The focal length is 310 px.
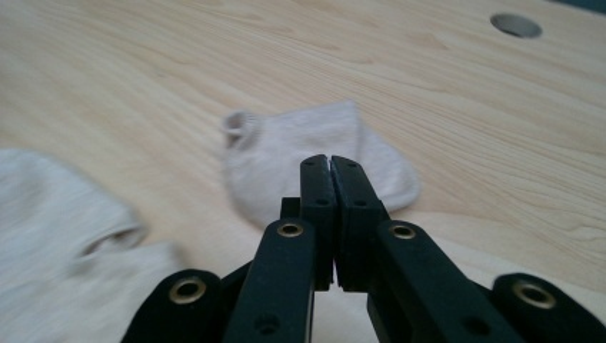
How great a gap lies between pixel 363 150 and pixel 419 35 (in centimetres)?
17.0

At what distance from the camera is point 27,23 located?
27.3cm

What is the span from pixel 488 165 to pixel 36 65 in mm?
335

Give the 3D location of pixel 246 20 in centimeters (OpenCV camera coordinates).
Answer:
(-5.3, -14.2, 29.1)

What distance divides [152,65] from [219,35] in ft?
0.215

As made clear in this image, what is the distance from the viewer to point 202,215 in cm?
16.6

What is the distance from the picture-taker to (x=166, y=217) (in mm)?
164

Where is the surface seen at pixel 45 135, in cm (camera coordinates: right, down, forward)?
(-16.3, -2.3, 19.5)

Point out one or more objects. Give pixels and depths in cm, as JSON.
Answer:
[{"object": "crumpled sock", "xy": [272, 165], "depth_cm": 16.6}, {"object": "flat sock", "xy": [49, 229], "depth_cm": 15.3}]

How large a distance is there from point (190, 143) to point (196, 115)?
0.026 meters

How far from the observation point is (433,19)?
311 millimetres

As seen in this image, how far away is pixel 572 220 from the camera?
6.90 inches

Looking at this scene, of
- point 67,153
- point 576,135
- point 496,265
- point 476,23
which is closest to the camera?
point 496,265

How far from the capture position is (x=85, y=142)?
193 millimetres

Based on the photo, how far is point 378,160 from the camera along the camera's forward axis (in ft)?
0.617

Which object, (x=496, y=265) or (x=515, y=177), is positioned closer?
(x=496, y=265)

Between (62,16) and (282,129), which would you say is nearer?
(282,129)

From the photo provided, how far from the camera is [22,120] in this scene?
202 mm
